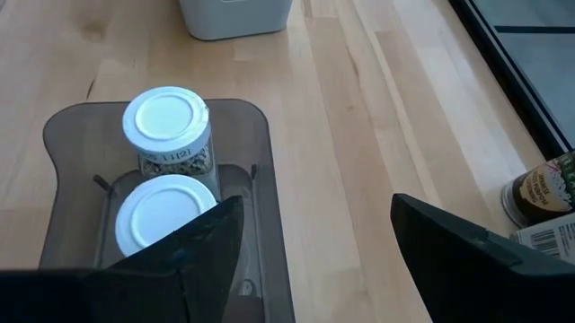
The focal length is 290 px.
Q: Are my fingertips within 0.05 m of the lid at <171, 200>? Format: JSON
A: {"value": false}
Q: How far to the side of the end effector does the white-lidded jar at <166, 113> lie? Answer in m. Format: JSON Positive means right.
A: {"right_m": -0.075}
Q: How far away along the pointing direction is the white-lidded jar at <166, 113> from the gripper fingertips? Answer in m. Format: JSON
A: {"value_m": 0.060}
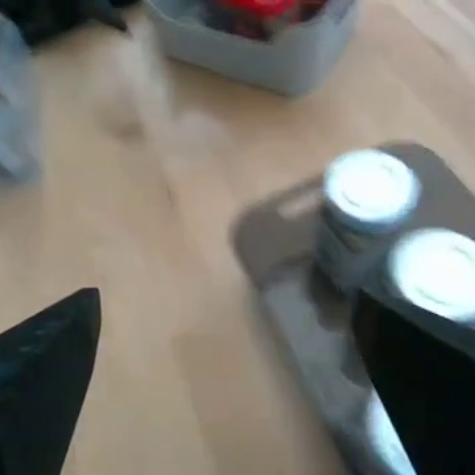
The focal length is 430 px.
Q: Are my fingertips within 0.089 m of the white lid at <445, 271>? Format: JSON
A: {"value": false}
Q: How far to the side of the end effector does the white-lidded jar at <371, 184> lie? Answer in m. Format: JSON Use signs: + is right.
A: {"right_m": 0.088}
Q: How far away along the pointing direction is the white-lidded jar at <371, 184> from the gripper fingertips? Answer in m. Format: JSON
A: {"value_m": 0.132}
